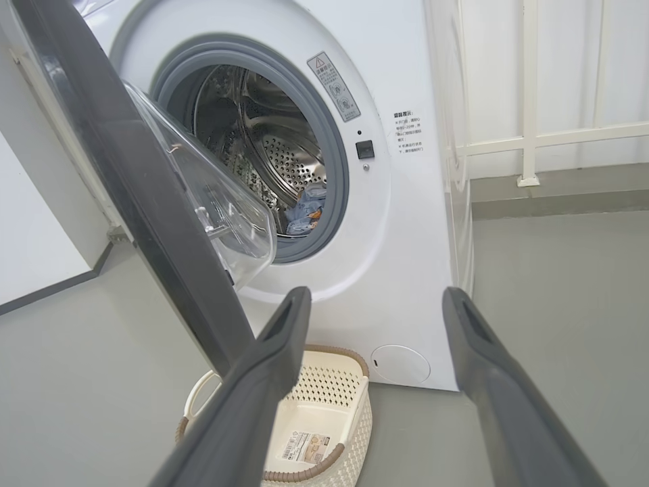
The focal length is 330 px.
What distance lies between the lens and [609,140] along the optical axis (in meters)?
0.873

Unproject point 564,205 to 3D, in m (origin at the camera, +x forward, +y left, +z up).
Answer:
(0.945, -0.749, 0.119)

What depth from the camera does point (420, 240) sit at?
16.17 inches

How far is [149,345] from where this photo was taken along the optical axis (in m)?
0.979

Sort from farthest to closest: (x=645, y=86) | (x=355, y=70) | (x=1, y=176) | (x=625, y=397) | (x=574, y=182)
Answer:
1. (x=1, y=176)
2. (x=574, y=182)
3. (x=645, y=86)
4. (x=625, y=397)
5. (x=355, y=70)

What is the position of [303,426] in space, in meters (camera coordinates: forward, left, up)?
(0.592, 0.036, -0.325)

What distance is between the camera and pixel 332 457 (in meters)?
0.377

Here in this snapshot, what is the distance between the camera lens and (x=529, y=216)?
100.6 cm

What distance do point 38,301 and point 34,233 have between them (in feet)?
1.044

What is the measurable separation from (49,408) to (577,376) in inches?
45.65

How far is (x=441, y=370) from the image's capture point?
515mm

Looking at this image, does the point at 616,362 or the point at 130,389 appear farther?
the point at 130,389

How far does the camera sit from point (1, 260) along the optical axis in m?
1.445

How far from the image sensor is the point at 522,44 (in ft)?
2.650

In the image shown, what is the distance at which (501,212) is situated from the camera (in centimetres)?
101.4

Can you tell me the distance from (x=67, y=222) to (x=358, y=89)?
1.620 m

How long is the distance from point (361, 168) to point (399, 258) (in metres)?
0.130

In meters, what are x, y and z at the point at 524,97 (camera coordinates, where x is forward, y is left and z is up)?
(0.868, -0.564, 0.415)

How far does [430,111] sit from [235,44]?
24.2 cm

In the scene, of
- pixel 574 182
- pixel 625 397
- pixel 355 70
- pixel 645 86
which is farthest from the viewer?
pixel 574 182

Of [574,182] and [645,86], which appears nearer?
[645,86]

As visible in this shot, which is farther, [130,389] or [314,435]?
[130,389]

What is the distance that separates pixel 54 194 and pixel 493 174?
1754mm
